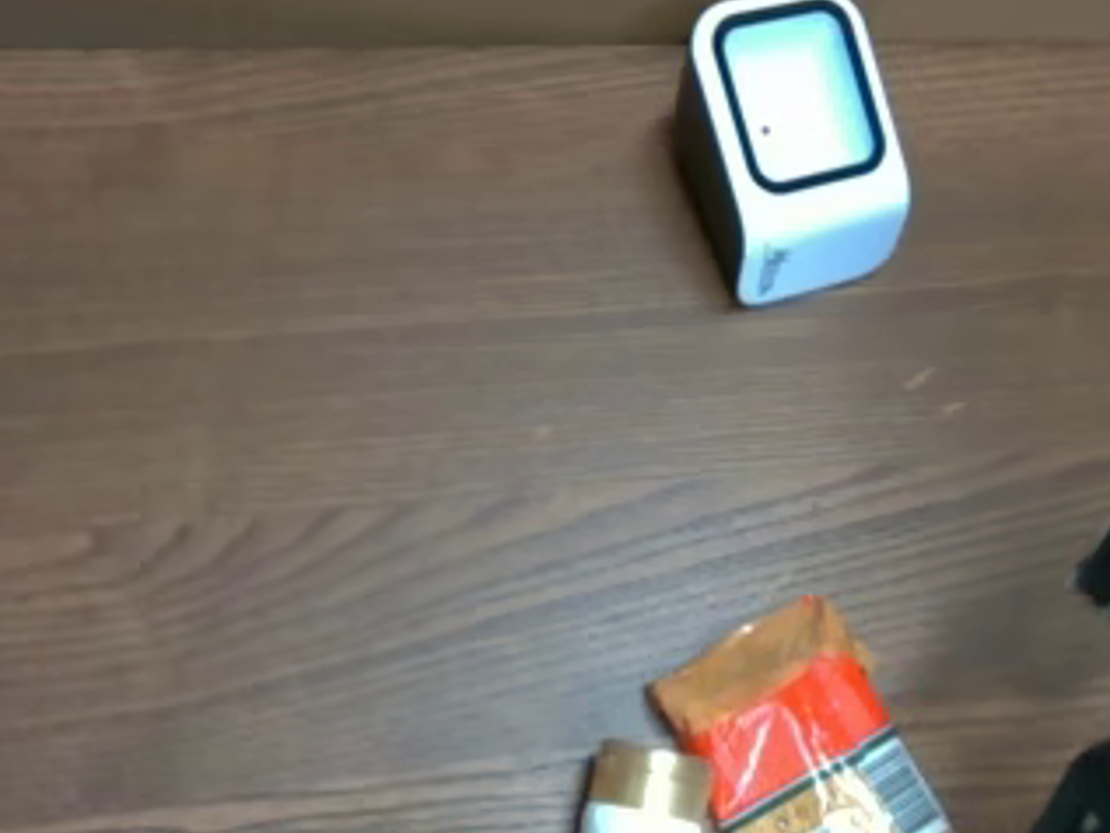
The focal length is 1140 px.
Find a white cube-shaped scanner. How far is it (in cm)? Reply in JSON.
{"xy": [789, 152], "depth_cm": 52.9}
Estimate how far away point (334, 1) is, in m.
0.571
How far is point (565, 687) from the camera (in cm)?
50.5
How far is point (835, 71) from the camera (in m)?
0.535
